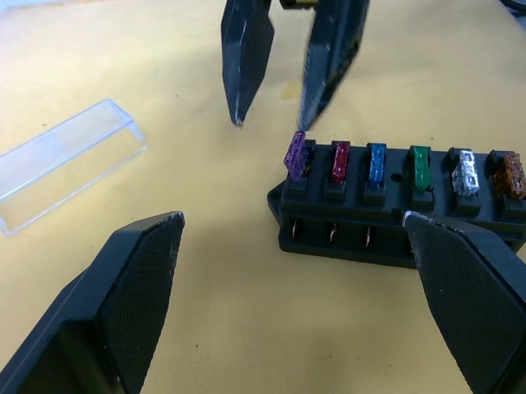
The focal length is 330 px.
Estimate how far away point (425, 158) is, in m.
0.130
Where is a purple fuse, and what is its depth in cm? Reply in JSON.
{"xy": [295, 157], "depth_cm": 13.5}
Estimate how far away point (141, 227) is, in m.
0.081
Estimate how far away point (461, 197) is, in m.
0.121
